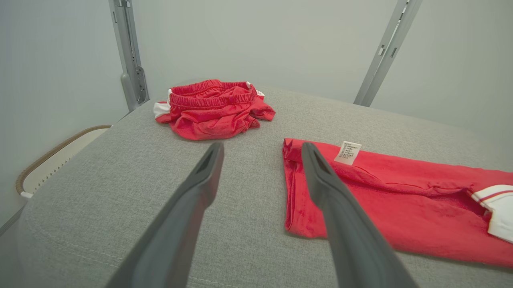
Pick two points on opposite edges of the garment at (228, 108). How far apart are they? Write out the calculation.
Physical span ≈ 20.3 cm
Edge pixels: (153, 113), (269, 106)
Span in pixels = sqrt((269 - 153)^2 + (113 - 106)^2) = 116 px
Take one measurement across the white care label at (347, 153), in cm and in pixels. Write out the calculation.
Physical span ≈ 2.9 cm
Edge pixels: (343, 163), (353, 143)
Span in pixels = sqrt((353 - 343)^2 + (163 - 143)^2) = 22 px
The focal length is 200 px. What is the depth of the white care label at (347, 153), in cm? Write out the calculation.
Distance from the camera = focal length * physical span / span in pixels = 200 * 2.9 / 22 = 26.4 cm
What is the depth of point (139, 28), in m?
0.803
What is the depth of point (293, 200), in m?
0.236
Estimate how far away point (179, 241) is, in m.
0.061
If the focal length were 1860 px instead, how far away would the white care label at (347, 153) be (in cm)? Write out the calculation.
Distance from the camera = focal length * physical span / span in pixels = 1860 * 2.9 / 22 = 245.2 cm
